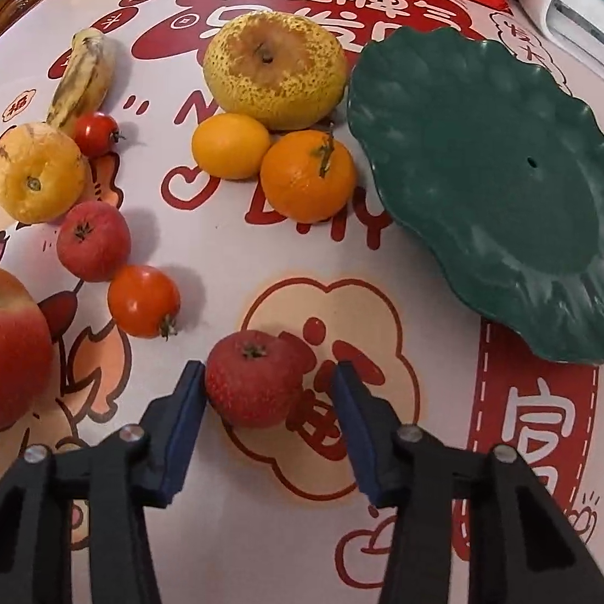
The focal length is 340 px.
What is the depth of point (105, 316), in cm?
13.7
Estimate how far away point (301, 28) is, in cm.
11.9
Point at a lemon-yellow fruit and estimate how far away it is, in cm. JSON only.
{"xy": [230, 145], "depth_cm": 13.5}
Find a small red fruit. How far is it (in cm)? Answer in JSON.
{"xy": [254, 378], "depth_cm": 9.9}
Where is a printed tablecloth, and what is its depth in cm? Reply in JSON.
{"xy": [446, 398], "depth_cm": 12.0}
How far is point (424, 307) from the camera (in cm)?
13.3
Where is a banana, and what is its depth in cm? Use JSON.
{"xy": [83, 77], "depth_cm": 15.7}
